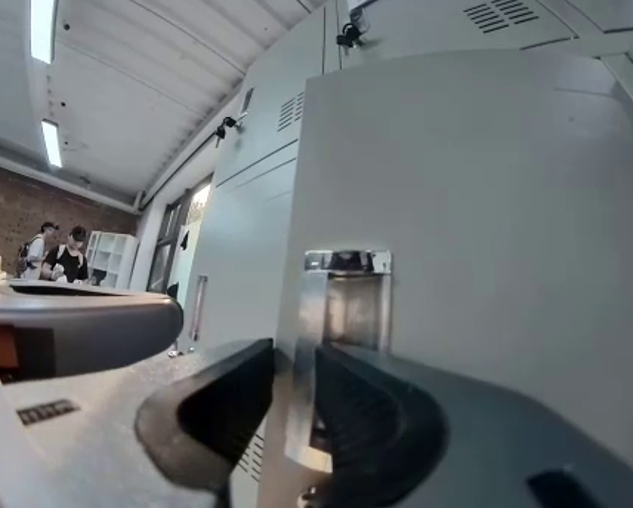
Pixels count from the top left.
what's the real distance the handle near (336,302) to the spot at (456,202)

7.9 cm.

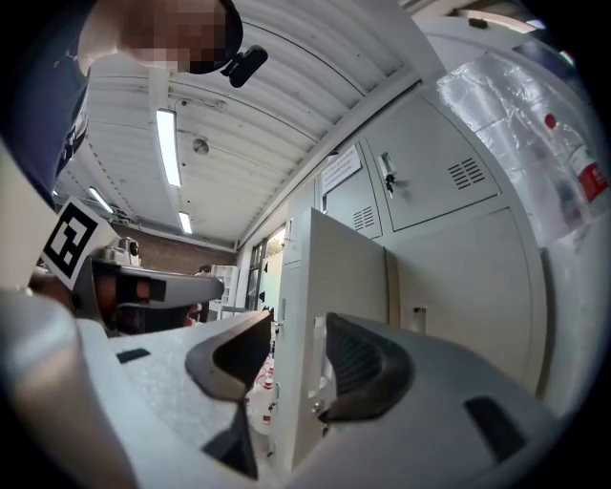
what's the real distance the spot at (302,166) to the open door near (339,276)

190.5 cm.

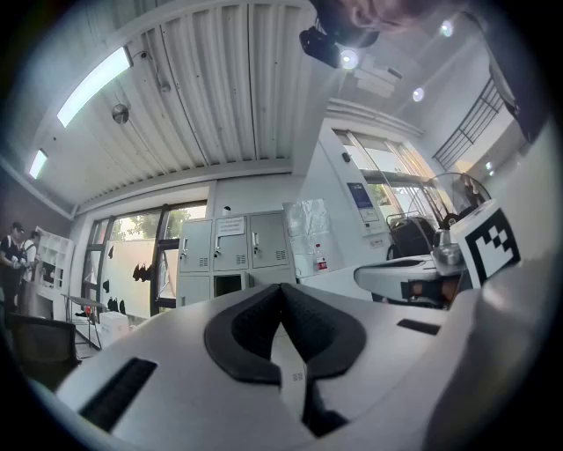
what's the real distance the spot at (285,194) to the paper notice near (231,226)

95.1 cm.

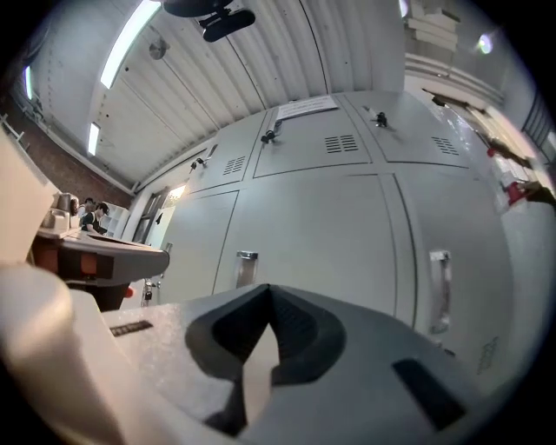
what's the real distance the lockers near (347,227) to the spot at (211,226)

27.8 cm.

